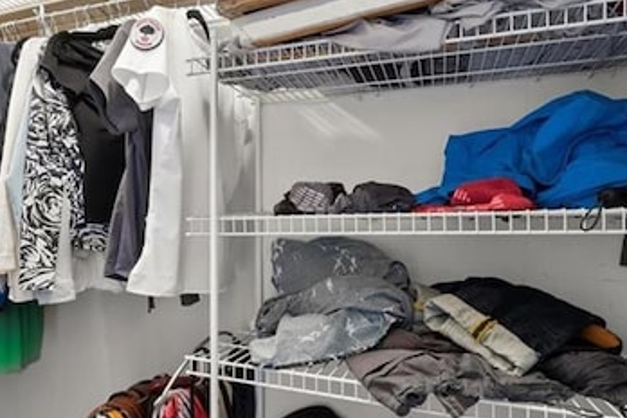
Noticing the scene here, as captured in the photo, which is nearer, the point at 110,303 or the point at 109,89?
the point at 109,89

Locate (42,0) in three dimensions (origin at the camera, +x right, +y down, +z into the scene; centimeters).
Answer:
(-85, -65, 139)

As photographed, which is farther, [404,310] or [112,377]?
[112,377]

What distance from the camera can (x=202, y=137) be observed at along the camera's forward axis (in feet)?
3.69

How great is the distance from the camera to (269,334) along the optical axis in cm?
106

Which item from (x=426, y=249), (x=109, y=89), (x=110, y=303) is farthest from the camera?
(x=110, y=303)

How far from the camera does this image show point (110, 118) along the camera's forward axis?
1.04 m

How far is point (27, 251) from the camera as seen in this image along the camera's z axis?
1029mm

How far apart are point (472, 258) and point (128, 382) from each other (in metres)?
1.14

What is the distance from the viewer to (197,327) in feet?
4.80

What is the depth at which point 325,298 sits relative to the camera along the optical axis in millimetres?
1040

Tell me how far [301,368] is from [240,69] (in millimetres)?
630

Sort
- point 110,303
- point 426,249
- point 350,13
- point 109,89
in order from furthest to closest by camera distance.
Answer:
point 110,303, point 426,249, point 109,89, point 350,13

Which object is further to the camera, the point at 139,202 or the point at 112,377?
the point at 112,377

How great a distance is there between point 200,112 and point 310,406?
0.79m

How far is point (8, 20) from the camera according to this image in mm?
1436

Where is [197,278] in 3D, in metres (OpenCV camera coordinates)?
(-0.28, 0.16, 1.10)

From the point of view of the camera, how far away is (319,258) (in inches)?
45.3

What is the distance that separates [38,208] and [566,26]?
3.56 ft

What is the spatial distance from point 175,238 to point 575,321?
2.58ft

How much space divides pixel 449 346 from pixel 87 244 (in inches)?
32.5

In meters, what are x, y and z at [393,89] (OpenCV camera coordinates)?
(0.18, -0.29, 1.24)

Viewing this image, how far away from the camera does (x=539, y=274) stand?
1171mm
